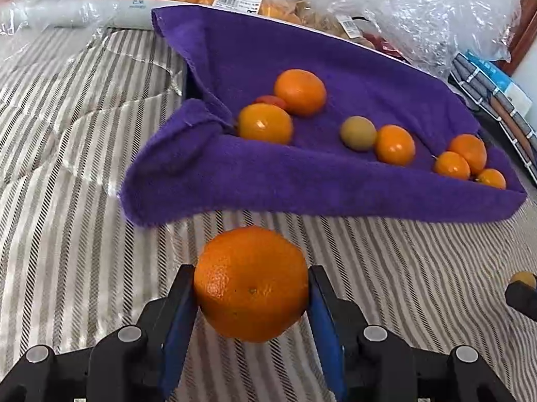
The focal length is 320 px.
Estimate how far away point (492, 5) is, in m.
0.283
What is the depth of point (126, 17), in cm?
27.0
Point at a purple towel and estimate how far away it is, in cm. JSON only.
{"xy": [194, 166], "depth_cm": 14.7}
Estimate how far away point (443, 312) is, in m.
0.164
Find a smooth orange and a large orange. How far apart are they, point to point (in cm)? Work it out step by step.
Smooth orange: at (300, 89), depth ≈ 22.5 cm
Large orange: at (251, 275), depth ≈ 10.1 cm
Difference across the image ≈ 11.0 cm
Depth difference = 22.5 - 10.1 = 12.4 cm
Total distance = √(difference across the image² + depth difference²) = √(11.0² + 12.4²) = 16.6 cm
